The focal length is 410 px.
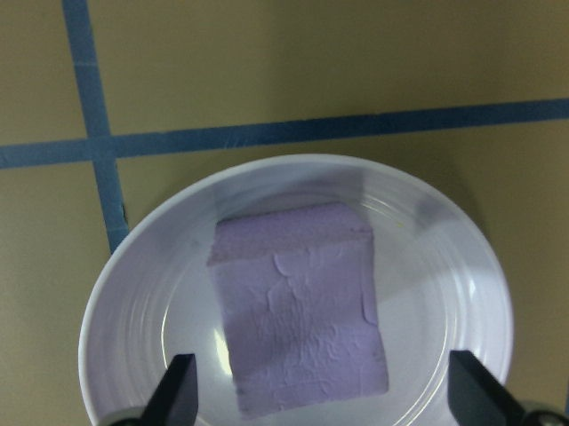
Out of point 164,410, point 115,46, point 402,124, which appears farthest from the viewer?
point 402,124

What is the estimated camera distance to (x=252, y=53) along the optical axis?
0.177 m

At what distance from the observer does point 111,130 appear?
0.590 ft

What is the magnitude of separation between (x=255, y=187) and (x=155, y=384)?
4.39 inches

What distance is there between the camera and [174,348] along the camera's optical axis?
0.203 m

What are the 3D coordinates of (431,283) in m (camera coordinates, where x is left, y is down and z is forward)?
(-0.072, 0.037, 0.207)

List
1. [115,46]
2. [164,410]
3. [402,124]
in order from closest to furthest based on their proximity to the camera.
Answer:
[164,410] → [115,46] → [402,124]

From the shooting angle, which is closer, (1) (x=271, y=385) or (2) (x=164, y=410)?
(2) (x=164, y=410)

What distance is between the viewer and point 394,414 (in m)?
0.227

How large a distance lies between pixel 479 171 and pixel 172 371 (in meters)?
0.164

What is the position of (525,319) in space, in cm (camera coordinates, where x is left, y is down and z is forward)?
(-13.1, 6.0, 22.6)

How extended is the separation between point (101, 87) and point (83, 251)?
0.076 metres

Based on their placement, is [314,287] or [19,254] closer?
[314,287]

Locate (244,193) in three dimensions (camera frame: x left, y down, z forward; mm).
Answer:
(20, -8, 181)

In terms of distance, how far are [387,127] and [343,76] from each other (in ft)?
0.101

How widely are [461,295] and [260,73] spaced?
0.145m

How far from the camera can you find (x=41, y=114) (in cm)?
17.5

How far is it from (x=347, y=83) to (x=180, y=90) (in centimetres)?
7.4

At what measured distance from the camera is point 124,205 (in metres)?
0.189

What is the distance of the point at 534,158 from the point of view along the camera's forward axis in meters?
0.202

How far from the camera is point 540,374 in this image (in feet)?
0.779

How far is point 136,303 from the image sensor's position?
0.614 feet

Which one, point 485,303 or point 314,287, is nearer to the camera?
point 314,287
